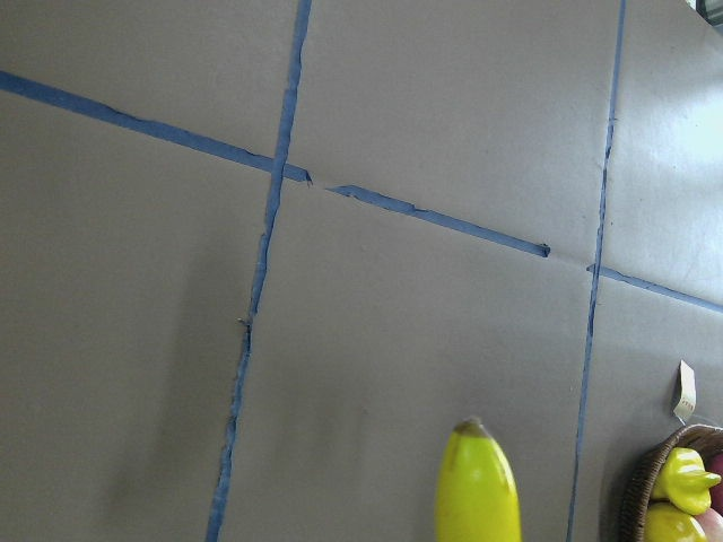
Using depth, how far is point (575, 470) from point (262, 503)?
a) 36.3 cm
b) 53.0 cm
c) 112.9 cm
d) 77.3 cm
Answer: a
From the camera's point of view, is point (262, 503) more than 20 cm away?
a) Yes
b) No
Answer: a
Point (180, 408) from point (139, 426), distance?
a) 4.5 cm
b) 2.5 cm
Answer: b
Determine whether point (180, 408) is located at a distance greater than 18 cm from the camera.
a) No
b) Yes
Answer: b
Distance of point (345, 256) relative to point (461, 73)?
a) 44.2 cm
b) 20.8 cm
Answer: b
